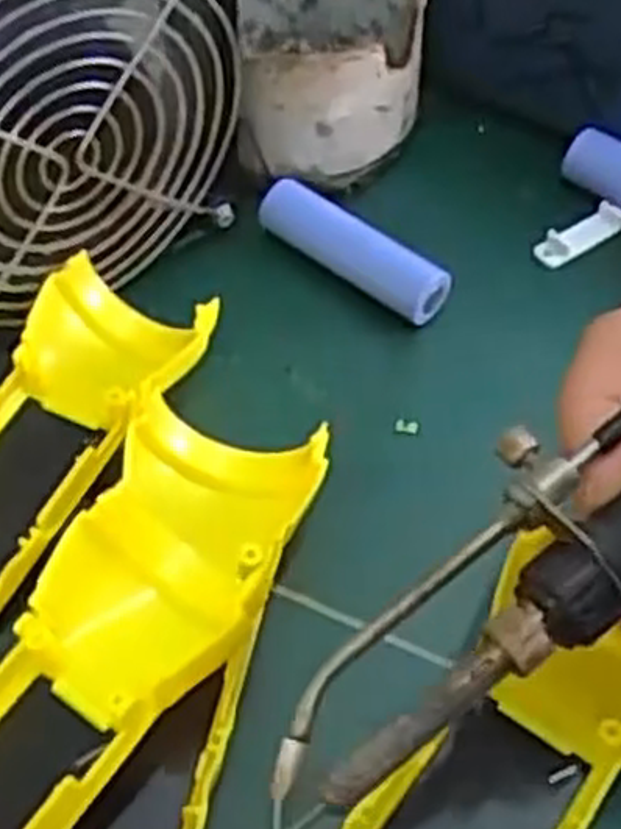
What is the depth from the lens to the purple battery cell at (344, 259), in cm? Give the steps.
Opposite edges: (266, 193), (443, 308)
Actual size across the view ~ 6.7 cm
Size in the image = sqrt((443 - 266)**2 + (308 - 193)**2) = 211 px
Focal length ~ 1150 px
Depth = focal length * actual size / size in the image = 1150 * 6.7 / 211 = 36.5 cm
